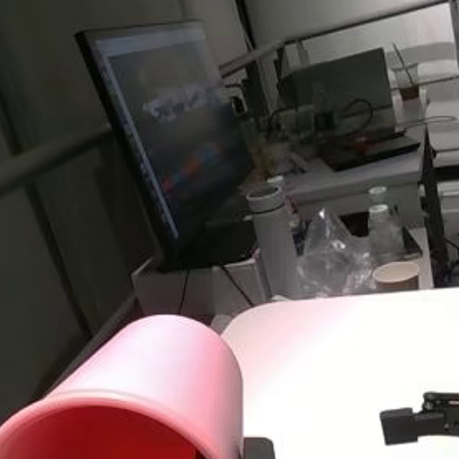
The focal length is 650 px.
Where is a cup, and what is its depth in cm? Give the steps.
Location: (398, 275)
Endpoints: (373, 276), (418, 276)
Size in the image = 418 - 373 = 45 px
Physical size ~ 7.0 cm
Distance = focal length * physical size / size in the image = 650 * 7.0 / 45 = 101.1 cm
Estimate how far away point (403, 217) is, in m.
1.471
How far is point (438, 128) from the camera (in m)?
3.112
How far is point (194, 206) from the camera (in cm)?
116.9
